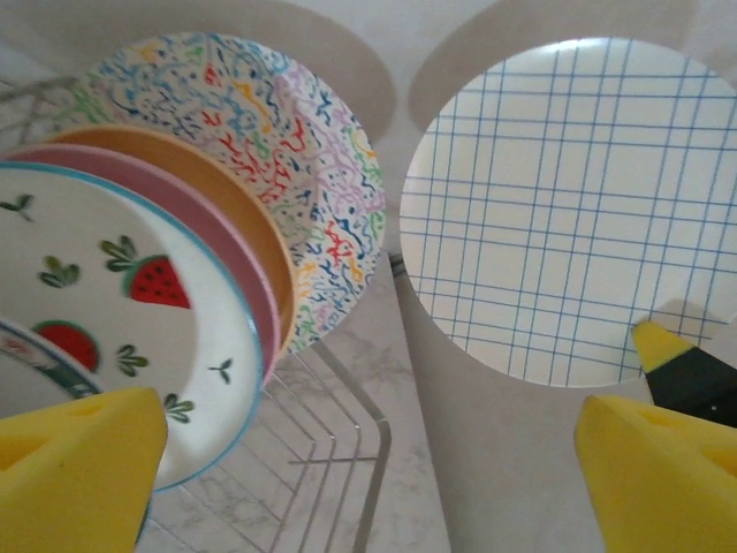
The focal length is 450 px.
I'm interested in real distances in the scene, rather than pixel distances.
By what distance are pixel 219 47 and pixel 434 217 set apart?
197 mm

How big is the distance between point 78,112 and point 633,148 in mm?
383

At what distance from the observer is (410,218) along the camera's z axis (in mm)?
366

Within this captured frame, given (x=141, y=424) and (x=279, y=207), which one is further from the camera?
(x=279, y=207)

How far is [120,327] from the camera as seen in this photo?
0.807ft

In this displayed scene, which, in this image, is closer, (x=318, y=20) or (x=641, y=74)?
(x=641, y=74)

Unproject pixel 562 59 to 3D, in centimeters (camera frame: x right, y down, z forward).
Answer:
(13.5, -14.8, 30.8)

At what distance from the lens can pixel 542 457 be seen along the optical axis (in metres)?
0.65

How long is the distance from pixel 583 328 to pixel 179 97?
345mm

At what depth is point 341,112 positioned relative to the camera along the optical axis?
13.01 inches

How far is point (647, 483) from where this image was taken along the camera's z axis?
0.07 m

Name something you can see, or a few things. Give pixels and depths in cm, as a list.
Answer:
- yellow-orange plate [236, 202]: 25.0 cm

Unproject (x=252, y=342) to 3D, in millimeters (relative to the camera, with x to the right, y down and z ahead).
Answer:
(-62, 37, 247)

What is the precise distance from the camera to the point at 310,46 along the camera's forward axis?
39.3 cm

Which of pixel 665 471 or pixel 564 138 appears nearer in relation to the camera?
pixel 665 471

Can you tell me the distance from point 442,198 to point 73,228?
24.8 centimetres

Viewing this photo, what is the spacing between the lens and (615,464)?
0.08 metres

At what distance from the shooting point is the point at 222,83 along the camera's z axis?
31.7cm
